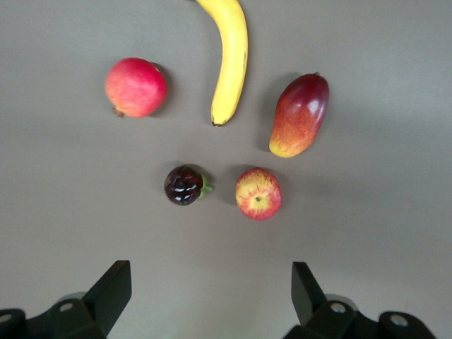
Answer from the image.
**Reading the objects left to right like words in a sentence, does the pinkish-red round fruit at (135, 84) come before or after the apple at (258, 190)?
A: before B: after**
A

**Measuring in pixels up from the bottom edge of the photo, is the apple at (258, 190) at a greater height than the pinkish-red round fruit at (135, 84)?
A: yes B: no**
B

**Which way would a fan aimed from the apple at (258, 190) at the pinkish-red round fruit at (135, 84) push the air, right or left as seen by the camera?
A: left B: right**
A

